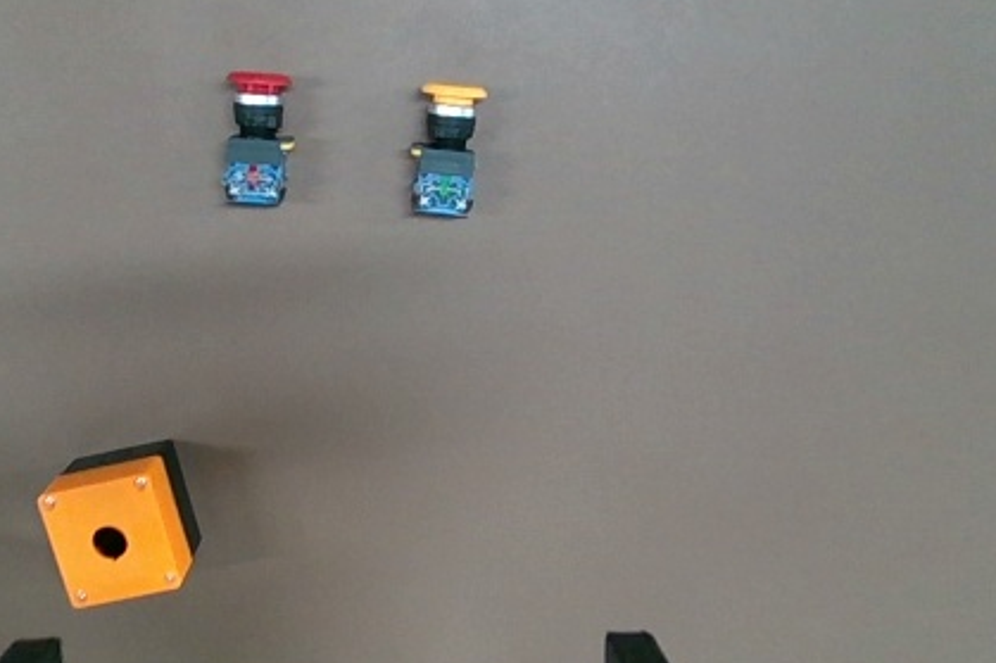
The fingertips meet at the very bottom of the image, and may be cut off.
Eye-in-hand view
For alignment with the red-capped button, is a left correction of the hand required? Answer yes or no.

yes

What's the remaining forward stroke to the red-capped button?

39.5 centimeters

